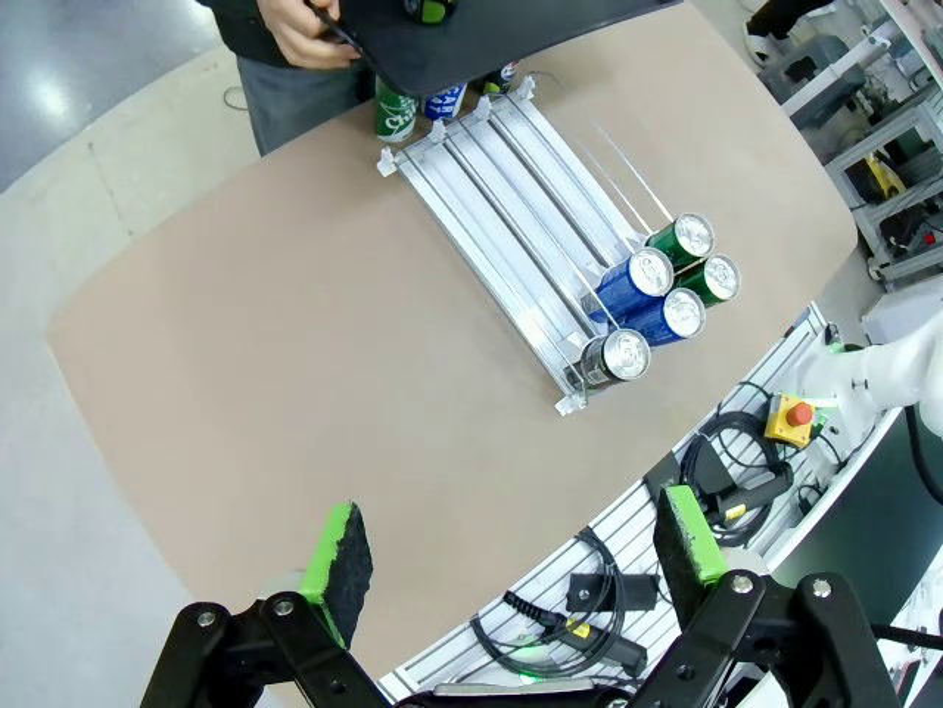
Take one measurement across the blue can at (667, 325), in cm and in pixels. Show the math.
Actual size ≈ 4.2 cm
Opposite edges: (655, 303), (675, 339)
Size in pixels = sqrt((675 - 655)^2 + (339 - 303)^2) = 41 px
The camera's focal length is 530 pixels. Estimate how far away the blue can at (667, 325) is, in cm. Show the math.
Distance from the camera = focal length * actual size / size in pixels = 530 * 4.2 / 41 = 54.3 cm
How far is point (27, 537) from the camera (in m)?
1.166
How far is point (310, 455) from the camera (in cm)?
56.4
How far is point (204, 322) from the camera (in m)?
0.559
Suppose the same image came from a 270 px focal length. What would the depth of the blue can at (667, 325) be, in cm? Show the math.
Distance from the camera = focal length * actual size / size in pixels = 270 * 4.2 / 41 = 27.7 cm
